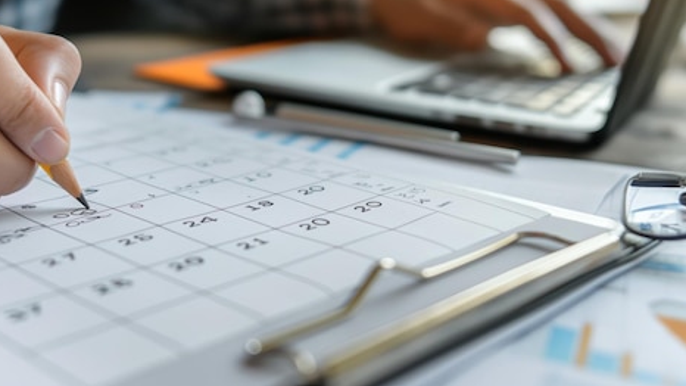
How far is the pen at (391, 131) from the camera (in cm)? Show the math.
Edge pixels: (232, 104), (517, 162)
Physical size across the view ~ 17.2 cm
Size in the image = sqrt((517 - 232)**2 + (162 - 104)**2) = 291 px
Focal length ~ 820 px
Distance = focal length * physical size / size in the image = 820 * 17.2 / 291 = 48.5 cm
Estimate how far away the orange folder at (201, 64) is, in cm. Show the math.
Edge pixels: (133, 72), (298, 42)
Physical size across the view ~ 13.8 cm
Size in the image = sqrt((298 - 133)**2 + (72 - 42)**2) = 168 px
Distance = focal length * physical size / size in the image = 820 * 13.8 / 168 = 67.4 cm
